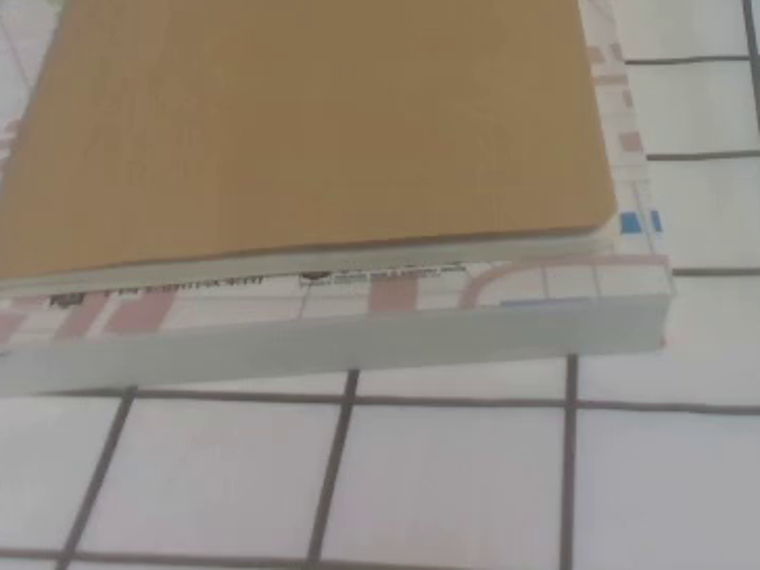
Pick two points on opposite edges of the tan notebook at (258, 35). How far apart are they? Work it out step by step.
Actual size: about 14.3 cm
Endpoints: (49, 52), (578, 11)
Size in pixels = sqrt((578 - 49)^2 + (52 - 11)^2) = 531 px
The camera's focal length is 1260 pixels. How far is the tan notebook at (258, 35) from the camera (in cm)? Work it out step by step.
Depth = focal length * actual size / size in pixels = 1260 * 14.3 / 531 = 33.9 cm
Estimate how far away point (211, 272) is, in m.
0.280
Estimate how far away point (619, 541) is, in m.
0.249
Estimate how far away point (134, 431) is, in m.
0.274
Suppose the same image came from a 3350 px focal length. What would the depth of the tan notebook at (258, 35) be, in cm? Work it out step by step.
Depth = focal length * actual size / size in pixels = 3350 * 14.3 / 531 = 90.2 cm
